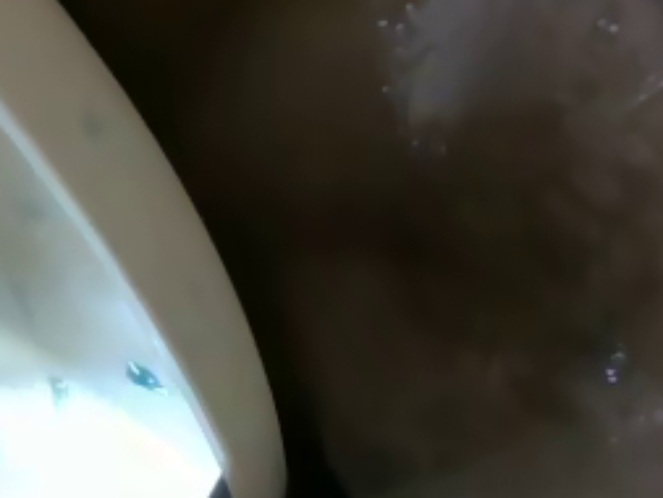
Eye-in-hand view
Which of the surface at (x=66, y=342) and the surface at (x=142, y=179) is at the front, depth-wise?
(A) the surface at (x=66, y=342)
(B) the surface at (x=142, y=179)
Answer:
(B)
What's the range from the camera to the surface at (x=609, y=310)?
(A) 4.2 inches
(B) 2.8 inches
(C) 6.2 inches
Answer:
(B)
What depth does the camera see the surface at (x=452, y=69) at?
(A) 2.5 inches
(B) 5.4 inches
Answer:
(A)
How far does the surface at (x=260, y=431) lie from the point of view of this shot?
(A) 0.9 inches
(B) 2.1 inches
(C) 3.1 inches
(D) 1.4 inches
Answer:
(C)
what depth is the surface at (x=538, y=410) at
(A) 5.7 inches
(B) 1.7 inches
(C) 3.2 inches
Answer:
(C)
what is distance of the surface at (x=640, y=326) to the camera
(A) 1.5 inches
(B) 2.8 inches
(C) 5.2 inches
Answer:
(B)
